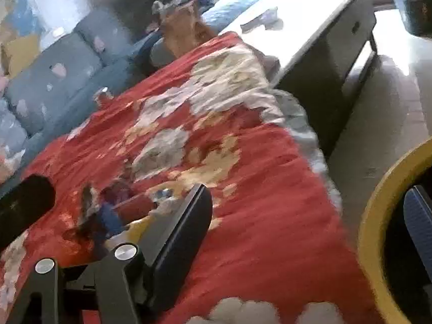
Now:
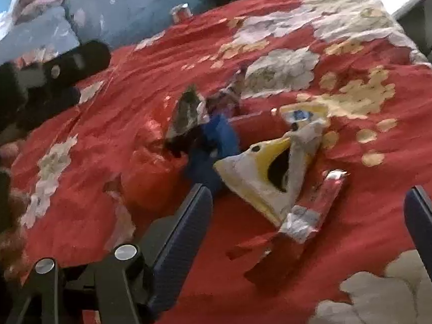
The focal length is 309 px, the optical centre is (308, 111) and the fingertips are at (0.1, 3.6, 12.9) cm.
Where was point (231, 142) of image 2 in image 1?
[116, 224]
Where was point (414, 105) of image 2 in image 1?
[253, 166]
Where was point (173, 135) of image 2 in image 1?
[80, 224]
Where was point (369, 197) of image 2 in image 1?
[208, 256]
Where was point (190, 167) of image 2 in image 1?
[95, 246]
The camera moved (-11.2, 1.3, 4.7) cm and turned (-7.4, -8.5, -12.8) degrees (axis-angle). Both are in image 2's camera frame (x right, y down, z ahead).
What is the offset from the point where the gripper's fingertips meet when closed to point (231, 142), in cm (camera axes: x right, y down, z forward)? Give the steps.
Same point in image 1: (116, 224)
Lens distortion: too large to triangulate
Depth ≈ 24.9 cm
Right of the camera = (x − centre x) × depth ÷ focal length = (231 − 308) × 24.9 ÷ 309 = -6.2 cm
Down from the camera = (y − centre y) × depth ÷ focal length = (142 − 111) × 24.9 ÷ 309 = 2.5 cm
From the fingertips = (right, down, depth) − fingertips = (-6.2, 2.5, 24.9) − (0.1, 3.6, 12.9) = (-6.3, -1.1, 12.0) cm
Is that point where the fingertips would close? no
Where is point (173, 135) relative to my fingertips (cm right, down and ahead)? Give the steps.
Same point in image 1: (80, 224)
Lens distortion: too large to triangulate
Depth ≈ 26.5 cm
Right of the camera ≈ -12.4 cm
Down from the camera ≈ 2.3 cm
From the fingertips = (right, down, depth) − fingertips = (-12.4, 2.3, 26.5) − (0.1, 3.6, 12.9) = (-12.5, -1.3, 13.6) cm
Is that point where the fingertips would close? no
